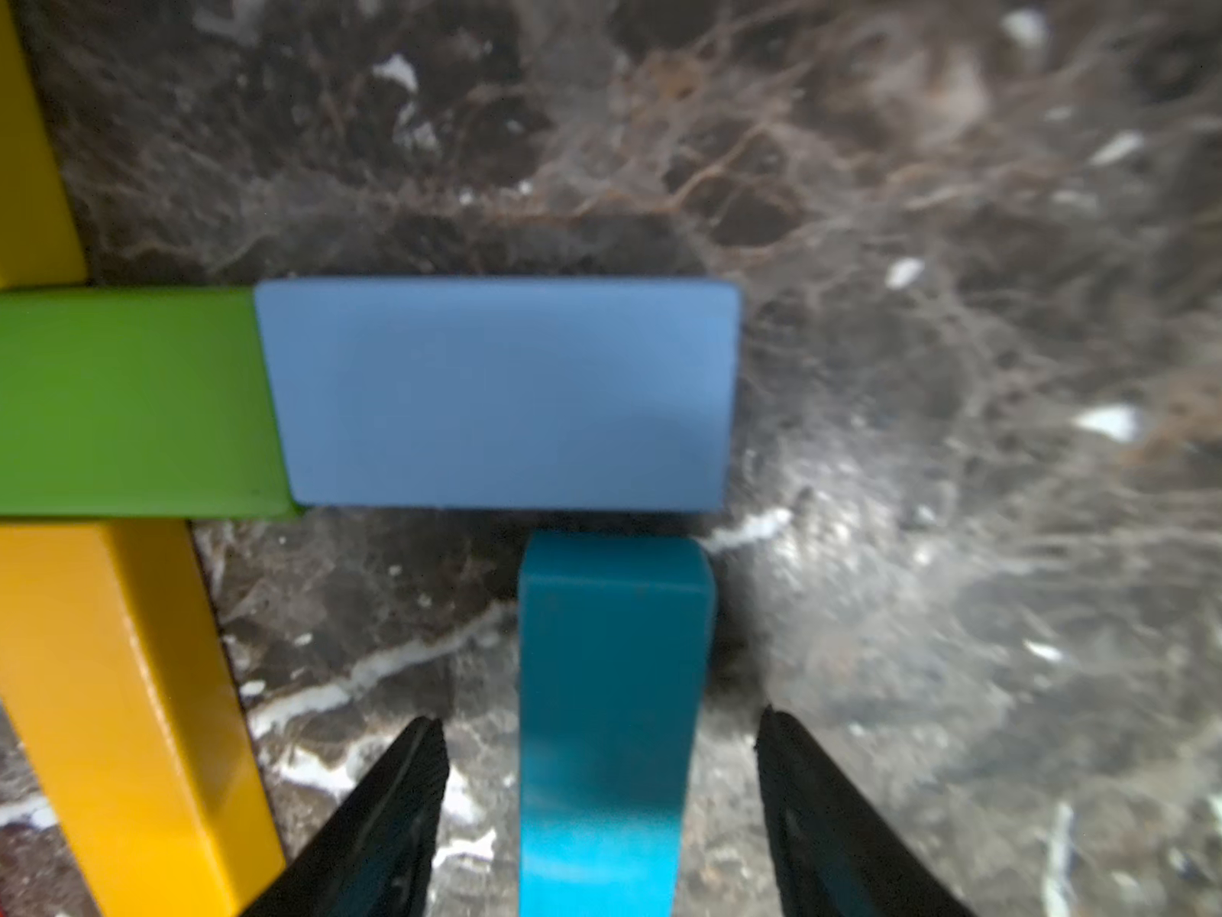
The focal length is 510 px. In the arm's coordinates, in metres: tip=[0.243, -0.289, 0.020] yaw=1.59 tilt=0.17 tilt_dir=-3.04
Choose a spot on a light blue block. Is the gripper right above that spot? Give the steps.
Light blue block: at (616, 675)
Spot straight below the gripper: (594, 735)
Gap right in the image: about 0.003 m
Gap up in the image: about 0.023 m
Image right, in the arm's axes = (cos(yaw), sin(yaw)) = (cos(1.59), sin(1.59)) = (-0.019, 1.000)
Image up, in the arm's axes = (-sin(yaw), cos(yaw)) = (-1.000, -0.019)
Move = gap right * image right + gap up * image up = 0.003 * (-0.019, 1.000) + 0.023 * (-1.000, -0.019) = (-0.023, 0.003) m
New position = tip + move = (0.243, -0.289) + (-0.023, 0.003) = (0.220, -0.286) m
Length of the move = sqrt((-0.023)^2 + 0.003^2) = 0.023 m
Lined up (within 0.02 m)? 0.023 >= 0.02, so no
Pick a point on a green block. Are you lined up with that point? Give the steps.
Green block: at (72, 401)
Spot straight below the gripper: (594, 735)
Gap right in the image: about -0.069 m
Gap up in the image: about 0.061 m
Image right, in the arm's axes = (cos(yaw), sin(yaw)) = (cos(1.59), sin(1.59)) = (-0.019, 1.000)
Image up, in the arm's axes = (-sin(yaw), cos(yaw)) = (-1.000, -0.019)
Move = gap right * image right + gap up * image up = -0.069 * (-0.019, 1.000) + 0.061 * (-1.000, -0.019) = (-0.060, -0.070) m
New position = tip + move = (0.243, -0.289) + (-0.060, -0.070) = (0.183, -0.359) m
Length of the move = sqrt((-0.060)^2 + (-0.070)^2) = 0.092 m
Lined up (within 0.02 m)? 0.092 >= 0.02, so no
